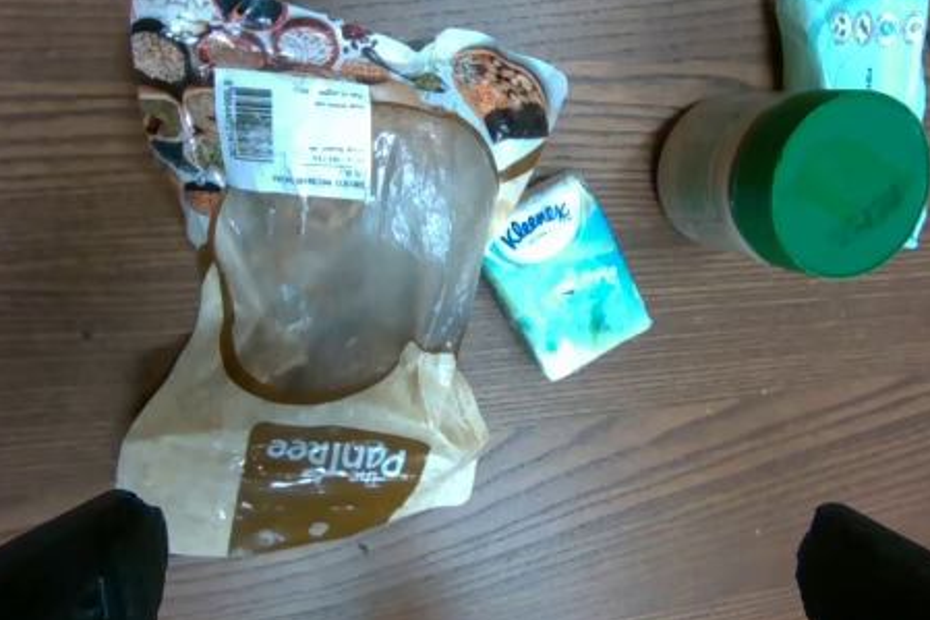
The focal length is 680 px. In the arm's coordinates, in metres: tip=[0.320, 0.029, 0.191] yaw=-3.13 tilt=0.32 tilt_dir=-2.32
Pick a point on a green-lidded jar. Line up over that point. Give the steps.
Green-lidded jar: pixel (794, 171)
Spot straight below the gripper: (378, 290)
Error right in the image ≈ 0.138 m
Error up in the image ≈ 0.045 m
Image right, in the arm's axes = (cos(yaw), sin(yaw)) = (cos(-3.13), sin(-3.13)) = (-1.000, -0.012)
Image up, in the arm's axes = (-sin(yaw), cos(yaw)) = (0.012, -1.000)
Move = error right × image right + error up × image up = 0.138 × (-1.000, -0.012) + 0.045 × (0.012, -1.000) = (-0.137, -0.047) m
Target = tip + move = (0.320, 0.029) + (-0.137, -0.047) = (0.183, -0.018) m
Length of the move = √((-0.137)² + (-0.047)²) = 0.145 m
Already lined up (within 0.02 m)? 0.145 ≥ 0.02, so no
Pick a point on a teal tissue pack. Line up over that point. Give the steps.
Teal tissue pack: pixel (554, 264)
Spot straight below the gripper: (378, 290)
Error right in the image ≈ 0.072 m
Error up in the image ≈ 0.005 m
Image right, in the arm's axes = (cos(yaw), sin(yaw)) = (cos(-3.13), sin(-3.13)) = (-1.000, -0.012)
Image up, in the arm's axes = (-sin(yaw), cos(yaw)) = (0.012, -1.000)
Move = error right × image right + error up × image up = 0.072 × (-1.000, -0.012) + 0.005 × (0.012, -1.000) = (-0.072, -0.006) m
Target = tip + move = (0.320, 0.029) + (-0.072, -0.006) = (0.248, 0.023) m
Length of the move = √((-0.072)² + (-0.006)²) = 0.072 m
Already lined up (within 0.02 m)? 0.072 ≥ 0.02, so no
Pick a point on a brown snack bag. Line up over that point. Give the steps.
Brown snack bag: pixel (346, 144)
Spot straight below the gripper: (378, 290)
Error right in the image ≈ -0.010 m
Error up in the image ≈ 0.053 m
Image right, in the arm's axes = (cos(yaw), sin(yaw)) = (cos(-3.13), sin(-3.13)) = (-1.000, -0.012)
Image up, in the arm's axes = (-sin(yaw), cos(yaw)) = (0.012, -1.000)
Move = error right × image right + error up × image up = -0.010 × (-1.000, -0.012) + 0.053 × (0.012, -1.000) = (0.011, -0.053) m
Target = tip + move = (0.320, 0.029) + (0.011, -0.053) = (0.331, -0.024) m
Length of the move = √(0.011² + (-0.053)²) = 0.054 m
Already lined up (within 0.02 m)? 0.054 ≥ 0.02, so no
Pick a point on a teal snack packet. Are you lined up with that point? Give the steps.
Teal snack packet: pixel (854, 21)
Spot straight below the gripper: (378, 290)
Error right in the image ≈ 0.201 m
Error up in the image ≈ 0.105 m
Image right, in the arm's axes = (cos(yaw), sin(yaw)) = (cos(-3.13), sin(-3.13)) = (-1.000, -0.012)
Image up, in the arm's axes = (-sin(yaw), cos(yaw)) = (0.012, -1.000)
Move = error right × image right + error up × image up = 0.201 × (-1.000, -0.012) + 0.105 × (0.012, -1.000) = (-0.200, -0.107) m
Target = tip + move = (0.320, 0.029) + (-0.200, -0.107) = (0.120, -0.078) m
Length of the move = √((-0.200)² + (-0.107)²) = 0.227 m
Lined up (within 0.02 m)? 0.227 ≥ 0.02, so no
